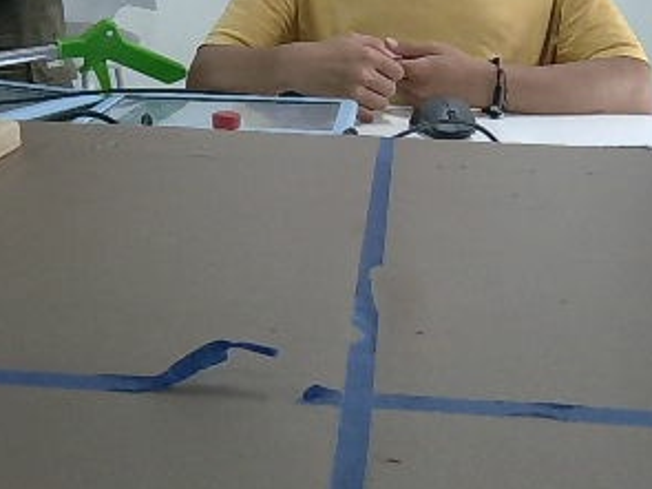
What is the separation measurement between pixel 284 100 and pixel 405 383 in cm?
88.6

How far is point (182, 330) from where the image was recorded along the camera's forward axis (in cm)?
38.3

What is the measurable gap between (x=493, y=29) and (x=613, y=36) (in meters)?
0.166

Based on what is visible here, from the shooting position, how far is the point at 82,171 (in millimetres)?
593

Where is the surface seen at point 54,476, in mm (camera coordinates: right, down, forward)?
(-75, 64, 283)

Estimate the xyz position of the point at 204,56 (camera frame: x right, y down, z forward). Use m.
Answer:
(-0.169, -0.261, 1.412)

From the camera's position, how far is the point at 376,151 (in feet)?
2.188

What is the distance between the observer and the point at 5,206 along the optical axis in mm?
520

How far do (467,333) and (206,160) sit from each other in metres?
0.289

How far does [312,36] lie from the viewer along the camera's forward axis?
150.7 cm

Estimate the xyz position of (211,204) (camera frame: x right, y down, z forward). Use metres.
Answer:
(-0.061, -0.021, 0.539)

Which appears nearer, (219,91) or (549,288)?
(549,288)

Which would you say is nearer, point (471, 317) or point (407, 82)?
point (471, 317)

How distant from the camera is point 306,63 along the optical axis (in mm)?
1263

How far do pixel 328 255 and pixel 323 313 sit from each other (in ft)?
0.222

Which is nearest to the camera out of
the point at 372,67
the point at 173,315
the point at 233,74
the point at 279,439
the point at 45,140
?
the point at 279,439

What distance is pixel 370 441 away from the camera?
1.012ft

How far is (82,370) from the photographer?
0.347 m

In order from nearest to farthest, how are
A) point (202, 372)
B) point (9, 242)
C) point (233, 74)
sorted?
point (202, 372)
point (9, 242)
point (233, 74)

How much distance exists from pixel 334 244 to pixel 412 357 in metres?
0.129

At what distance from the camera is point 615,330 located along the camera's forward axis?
39.7 cm

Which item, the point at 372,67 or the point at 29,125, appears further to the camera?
the point at 372,67

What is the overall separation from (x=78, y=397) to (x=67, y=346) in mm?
41
